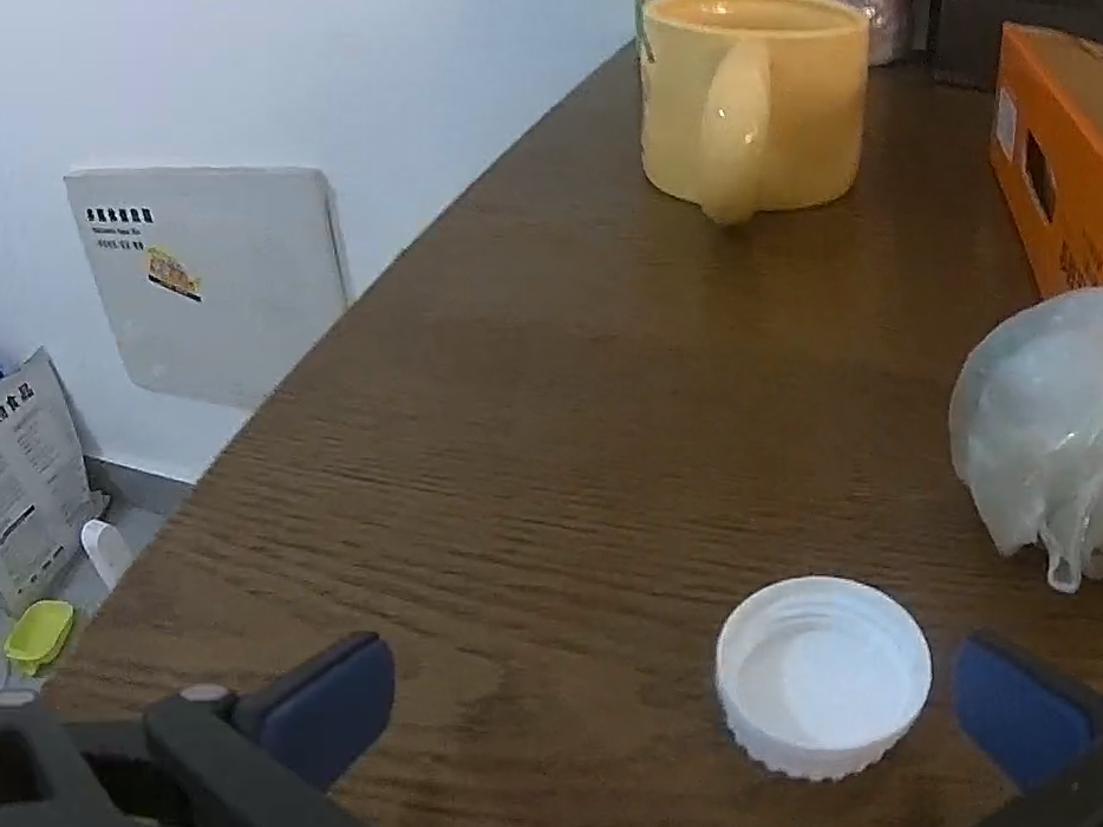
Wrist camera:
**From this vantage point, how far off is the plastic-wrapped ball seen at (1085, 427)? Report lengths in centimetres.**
Estimated at 16.5 centimetres.

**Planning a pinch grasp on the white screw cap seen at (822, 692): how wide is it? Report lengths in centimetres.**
It's about 4.2 centimetres across.

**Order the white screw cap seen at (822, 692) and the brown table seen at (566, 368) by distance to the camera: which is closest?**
The white screw cap, by the look of it.

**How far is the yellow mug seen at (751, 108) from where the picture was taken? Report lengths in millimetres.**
Maybe 290 millimetres.

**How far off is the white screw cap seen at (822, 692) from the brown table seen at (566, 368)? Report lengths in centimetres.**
Close to 14.4 centimetres.

